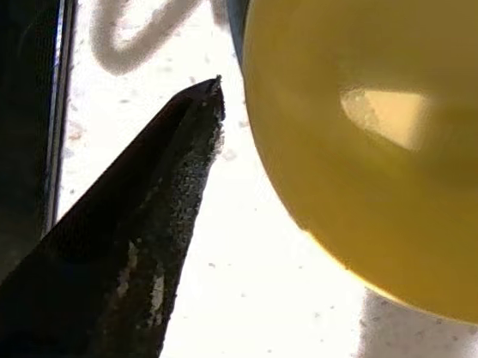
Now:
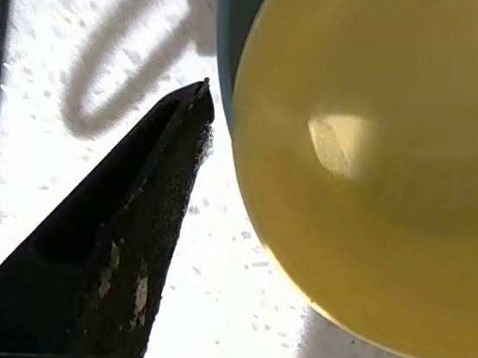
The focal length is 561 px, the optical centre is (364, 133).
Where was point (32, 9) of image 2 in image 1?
out of view
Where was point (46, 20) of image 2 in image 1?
out of view
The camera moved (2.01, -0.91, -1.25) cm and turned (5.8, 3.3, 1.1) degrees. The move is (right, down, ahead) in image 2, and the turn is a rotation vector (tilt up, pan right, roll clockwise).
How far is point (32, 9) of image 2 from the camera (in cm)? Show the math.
Same point in image 1: out of view, so can't triangulate
Depth ≈ 16.4 cm
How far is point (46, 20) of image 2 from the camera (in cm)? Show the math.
Same point in image 1: out of view, so can't triangulate
Depth ≈ 16.6 cm
